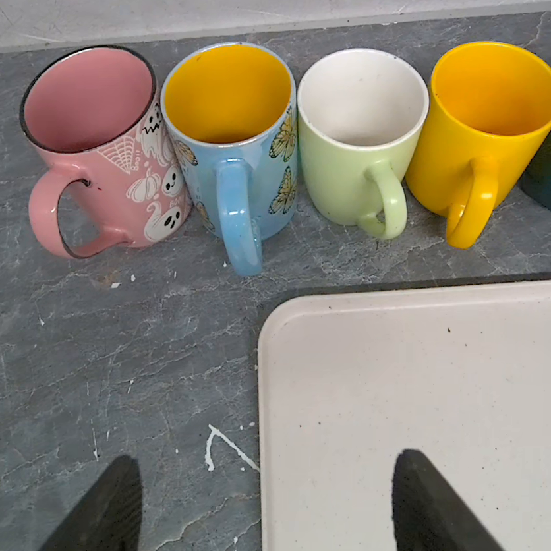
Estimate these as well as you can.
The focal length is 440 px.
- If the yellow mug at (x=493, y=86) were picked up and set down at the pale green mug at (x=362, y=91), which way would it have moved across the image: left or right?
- Left.
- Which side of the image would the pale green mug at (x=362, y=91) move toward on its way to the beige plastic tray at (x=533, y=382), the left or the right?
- Right.
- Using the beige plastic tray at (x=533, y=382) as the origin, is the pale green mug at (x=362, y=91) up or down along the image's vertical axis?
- Up.
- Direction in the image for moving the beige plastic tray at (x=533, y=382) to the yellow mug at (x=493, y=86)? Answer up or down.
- Up.
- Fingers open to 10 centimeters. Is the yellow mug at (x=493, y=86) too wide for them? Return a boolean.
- False
